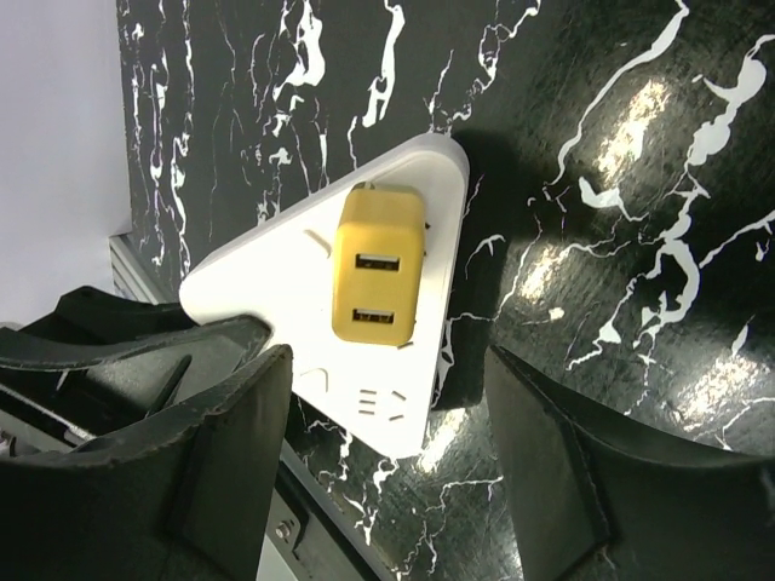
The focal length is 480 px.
What is the current distance between the fingertips and the yellow plug seen at (x=380, y=233)?
Answer: 0.040 metres
